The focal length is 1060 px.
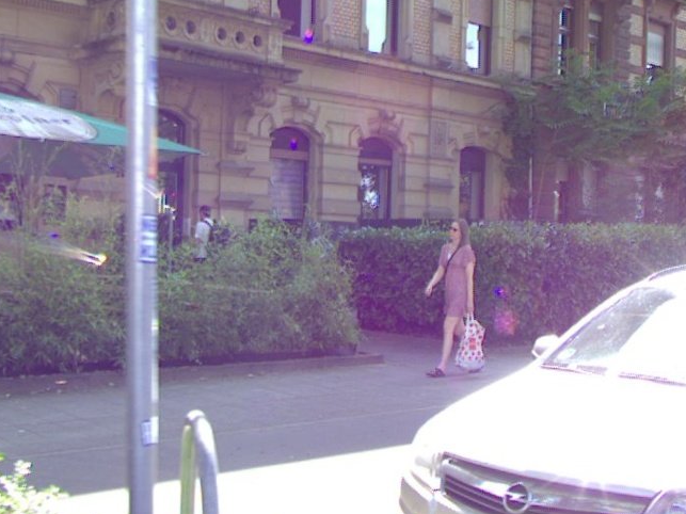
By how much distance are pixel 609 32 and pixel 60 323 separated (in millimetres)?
20472

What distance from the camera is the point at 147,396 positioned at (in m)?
9.52

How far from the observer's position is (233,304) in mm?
11658

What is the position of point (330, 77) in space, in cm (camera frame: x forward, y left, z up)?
(2041, 27, 333)

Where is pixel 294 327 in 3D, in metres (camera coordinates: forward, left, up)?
(11.79, 0.54, -0.76)

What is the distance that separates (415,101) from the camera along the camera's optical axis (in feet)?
72.5

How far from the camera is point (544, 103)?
23113 millimetres

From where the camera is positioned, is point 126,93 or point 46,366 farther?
point 126,93

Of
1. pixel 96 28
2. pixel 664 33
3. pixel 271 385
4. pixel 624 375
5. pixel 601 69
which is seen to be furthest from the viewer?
pixel 664 33

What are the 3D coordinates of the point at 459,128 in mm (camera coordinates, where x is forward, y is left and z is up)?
(22977, -2468, 2665)

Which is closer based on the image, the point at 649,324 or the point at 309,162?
the point at 649,324

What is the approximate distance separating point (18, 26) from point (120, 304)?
6993mm

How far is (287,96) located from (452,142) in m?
4.73

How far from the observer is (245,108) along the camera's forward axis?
18.2 m

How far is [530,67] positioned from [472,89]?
88.8 inches

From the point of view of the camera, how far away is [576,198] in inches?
950

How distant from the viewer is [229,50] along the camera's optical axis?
17.2 metres

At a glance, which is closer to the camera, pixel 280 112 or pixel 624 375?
pixel 624 375

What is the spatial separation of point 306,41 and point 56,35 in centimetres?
506

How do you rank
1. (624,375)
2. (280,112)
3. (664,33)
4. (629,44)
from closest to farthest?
(624,375) → (280,112) → (629,44) → (664,33)

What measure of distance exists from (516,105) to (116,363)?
1559cm

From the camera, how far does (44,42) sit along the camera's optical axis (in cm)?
1606

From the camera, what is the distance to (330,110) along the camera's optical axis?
2036 centimetres
